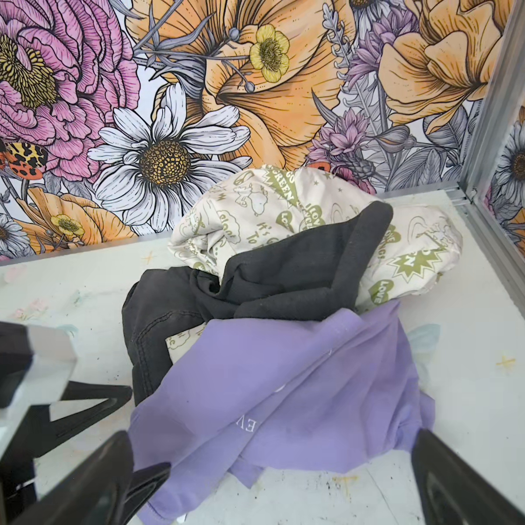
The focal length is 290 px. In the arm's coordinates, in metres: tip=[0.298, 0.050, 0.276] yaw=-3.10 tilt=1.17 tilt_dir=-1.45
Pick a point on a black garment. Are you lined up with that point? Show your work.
Black garment: at (292, 279)
Going straight down, the gripper lands at: (321, 510)
Gap right in the image: about -0.003 m
Gap up in the image: about 0.195 m
Image right, in the arm's axes = (cos(yaw), sin(yaw)) = (cos(-3.10), sin(-3.10)) = (-0.999, -0.042)
Image up, in the arm's axes = (-sin(yaw), cos(yaw)) = (0.042, -0.999)
Move = gap right * image right + gap up * image up = -0.003 * (-0.999, -0.042) + 0.195 * (0.042, -0.999) = (0.011, -0.195) m
New position = tip + move = (0.298, 0.050) + (0.011, -0.195) = (0.309, -0.145) m
Distance to move = sqrt(0.011^2 + (-0.195)^2) = 0.195 m
Lined up (within 0.02 m)? 0.195 >= 0.02, so no
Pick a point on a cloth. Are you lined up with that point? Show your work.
Cloth: at (281, 394)
Going straight down, the gripper lands at: (321, 510)
Gap right in the image: about -0.018 m
Gap up in the image: about 0.067 m
Image right, in the arm's axes = (cos(yaw), sin(yaw)) = (cos(-3.10), sin(-3.10)) = (-0.999, -0.042)
Image up, in the arm's axes = (-sin(yaw), cos(yaw)) = (0.042, -0.999)
Move = gap right * image right + gap up * image up = -0.018 * (-0.999, -0.042) + 0.067 * (0.042, -0.999) = (0.021, -0.066) m
New position = tip + move = (0.298, 0.050) + (0.021, -0.066) = (0.319, -0.016) m
Distance to move = sqrt(0.021^2 + (-0.066)^2) = 0.069 m
Lined up (within 0.02 m)? 0.069 >= 0.02, so no
